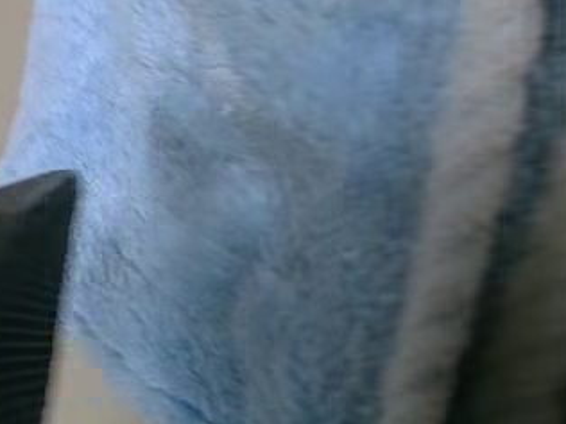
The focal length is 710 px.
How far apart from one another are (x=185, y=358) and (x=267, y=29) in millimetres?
52

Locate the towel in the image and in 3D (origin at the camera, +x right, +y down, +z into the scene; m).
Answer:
[273,67], at (-0.001, -0.018, 0.086)

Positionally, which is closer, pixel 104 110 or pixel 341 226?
pixel 341 226

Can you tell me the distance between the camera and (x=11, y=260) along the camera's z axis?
7.3 centimetres

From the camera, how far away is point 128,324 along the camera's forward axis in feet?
0.384

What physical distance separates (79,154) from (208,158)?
3.8 centimetres

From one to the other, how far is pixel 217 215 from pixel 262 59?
26 millimetres

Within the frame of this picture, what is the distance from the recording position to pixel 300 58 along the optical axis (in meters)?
0.082

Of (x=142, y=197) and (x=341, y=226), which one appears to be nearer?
(x=341, y=226)

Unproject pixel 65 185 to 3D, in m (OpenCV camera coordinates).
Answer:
(-0.027, -0.003, 0.086)

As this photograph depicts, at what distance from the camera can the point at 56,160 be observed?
5.30 inches

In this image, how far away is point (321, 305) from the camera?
0.254 ft

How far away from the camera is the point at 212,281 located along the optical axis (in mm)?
105

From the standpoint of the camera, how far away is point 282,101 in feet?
0.278

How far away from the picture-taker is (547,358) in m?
0.071

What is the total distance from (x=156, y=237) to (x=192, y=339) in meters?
0.017

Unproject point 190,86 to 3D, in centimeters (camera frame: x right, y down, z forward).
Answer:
(-1.4, -1.9, 10.3)
